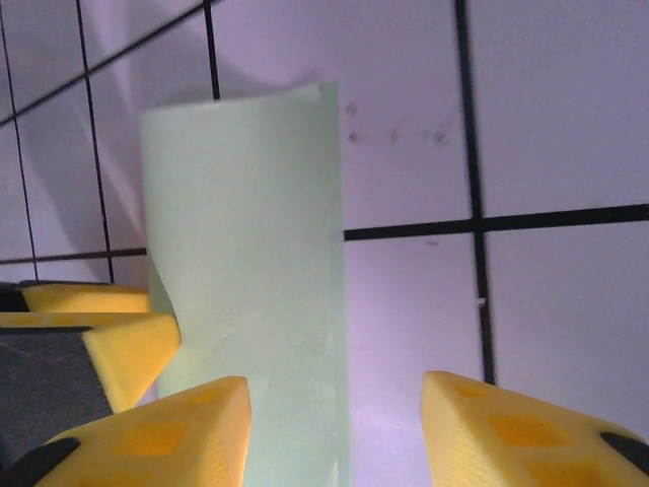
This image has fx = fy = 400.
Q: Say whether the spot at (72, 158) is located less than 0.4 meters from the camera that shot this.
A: yes
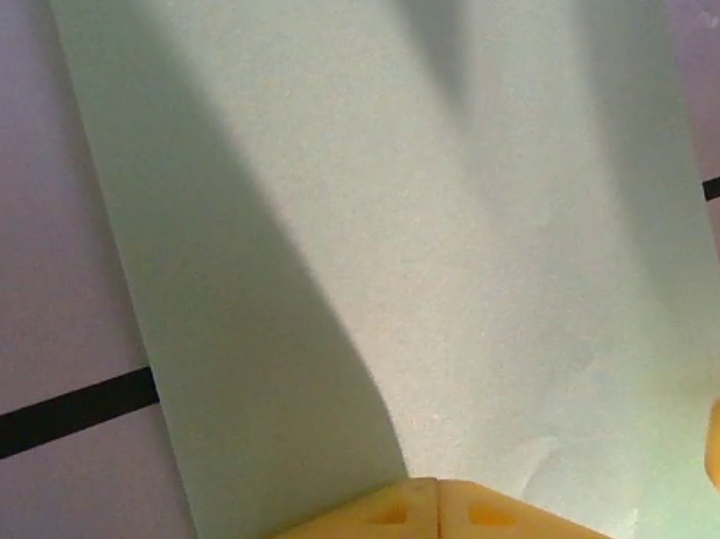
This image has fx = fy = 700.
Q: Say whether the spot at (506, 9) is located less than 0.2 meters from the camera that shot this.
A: yes
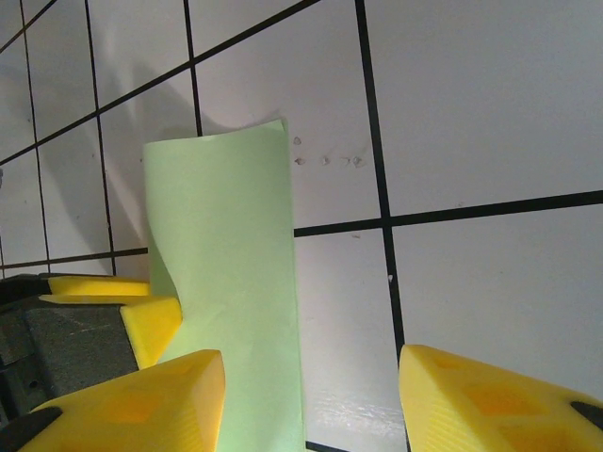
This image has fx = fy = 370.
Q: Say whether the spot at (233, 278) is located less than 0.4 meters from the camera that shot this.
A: yes
